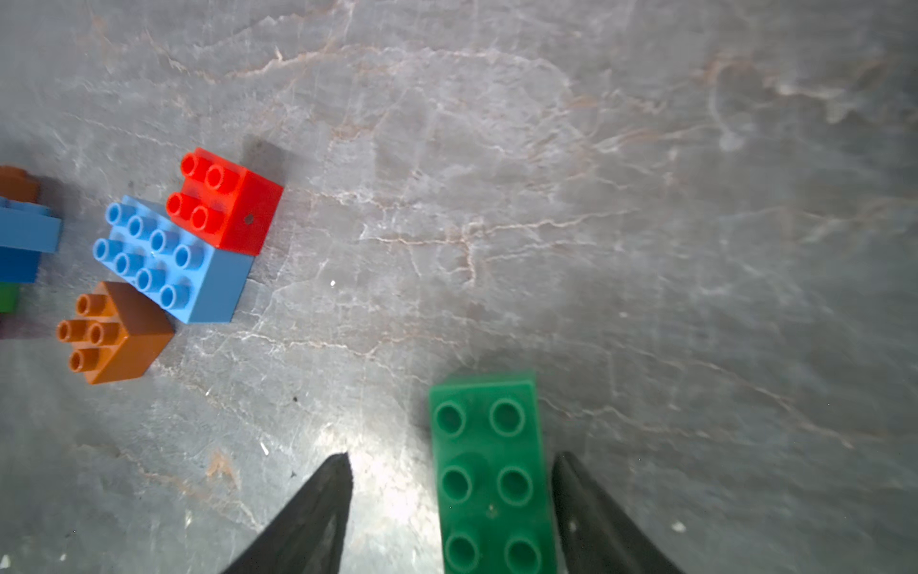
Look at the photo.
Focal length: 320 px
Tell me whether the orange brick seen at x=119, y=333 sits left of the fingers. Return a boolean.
true
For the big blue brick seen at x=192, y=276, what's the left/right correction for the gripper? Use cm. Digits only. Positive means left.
10.6
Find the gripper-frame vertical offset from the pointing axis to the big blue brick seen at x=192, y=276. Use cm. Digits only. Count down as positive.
-3.3
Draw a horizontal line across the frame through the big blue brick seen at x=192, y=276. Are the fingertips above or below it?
below
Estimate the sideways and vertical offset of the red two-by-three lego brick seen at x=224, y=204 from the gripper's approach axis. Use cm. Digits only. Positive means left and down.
(9.2, -5.7)
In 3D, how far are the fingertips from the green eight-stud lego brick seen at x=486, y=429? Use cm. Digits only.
2.1
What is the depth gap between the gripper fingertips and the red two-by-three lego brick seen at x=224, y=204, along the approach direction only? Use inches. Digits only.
2.6
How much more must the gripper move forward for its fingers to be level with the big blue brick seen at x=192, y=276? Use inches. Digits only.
2.2
